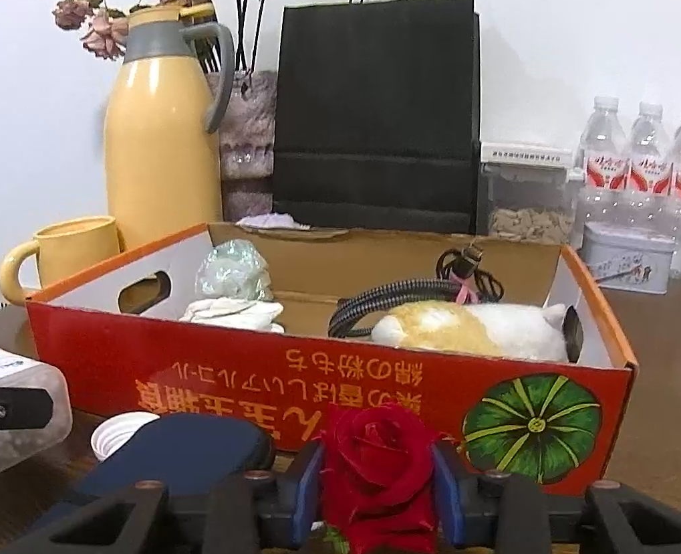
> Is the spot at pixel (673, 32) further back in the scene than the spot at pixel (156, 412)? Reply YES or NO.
YES.
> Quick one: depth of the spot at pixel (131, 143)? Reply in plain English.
It's 49.2 cm away.
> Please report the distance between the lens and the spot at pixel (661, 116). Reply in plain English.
Roughly 51.2 cm.
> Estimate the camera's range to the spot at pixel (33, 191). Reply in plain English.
That's 95.1 cm.
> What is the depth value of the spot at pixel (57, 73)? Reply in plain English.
Maybe 84.8 cm.
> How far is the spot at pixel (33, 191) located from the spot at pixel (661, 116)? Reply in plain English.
Close to 116.6 cm.
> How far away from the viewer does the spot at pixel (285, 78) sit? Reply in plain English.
59.7 cm from the camera.
